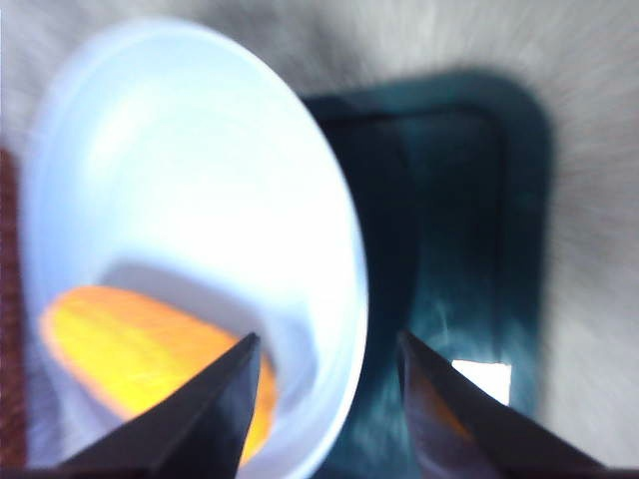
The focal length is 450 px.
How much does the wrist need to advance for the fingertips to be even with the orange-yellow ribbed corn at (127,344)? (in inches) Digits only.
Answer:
2.4
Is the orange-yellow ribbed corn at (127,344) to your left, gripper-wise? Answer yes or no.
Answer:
yes
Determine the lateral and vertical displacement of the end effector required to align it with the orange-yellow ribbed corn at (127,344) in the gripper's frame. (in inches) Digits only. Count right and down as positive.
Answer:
(-3.4, 1.6)
